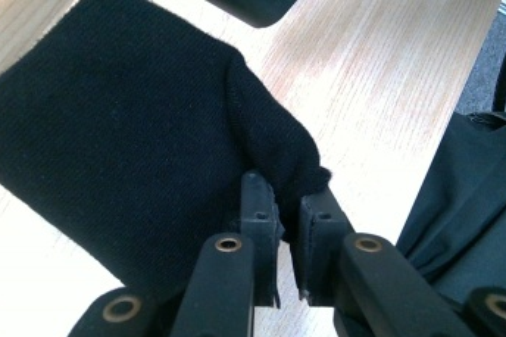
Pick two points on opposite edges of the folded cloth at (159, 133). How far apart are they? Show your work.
True span ≈ 6.8 cm
Opposite edges: (74, 240), (229, 46)
Span in the image = sqrt((229 - 74)^2 + (240 - 46)^2) = 248 px
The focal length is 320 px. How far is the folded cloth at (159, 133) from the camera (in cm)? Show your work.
Distance = focal length * true span / span in the image = 320 * 6.8 / 248 = 8.8 cm
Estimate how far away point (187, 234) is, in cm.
9.0
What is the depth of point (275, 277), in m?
0.08
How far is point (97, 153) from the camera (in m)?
0.08
